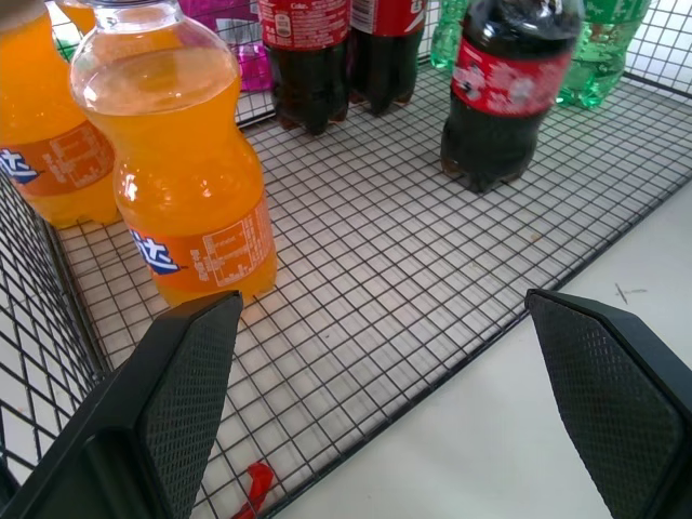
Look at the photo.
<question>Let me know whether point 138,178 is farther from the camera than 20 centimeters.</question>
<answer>No.</answer>
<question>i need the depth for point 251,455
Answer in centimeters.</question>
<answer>Around 17.9 centimeters.</answer>
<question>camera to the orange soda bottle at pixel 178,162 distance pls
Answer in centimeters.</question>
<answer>Around 15.8 centimeters.</answer>
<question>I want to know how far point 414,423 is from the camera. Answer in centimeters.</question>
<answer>Around 18.8 centimeters.</answer>
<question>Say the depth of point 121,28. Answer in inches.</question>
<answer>Around 5.2 inches.</answer>
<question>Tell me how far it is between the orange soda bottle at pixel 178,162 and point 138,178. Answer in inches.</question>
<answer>Around 0.7 inches.</answer>
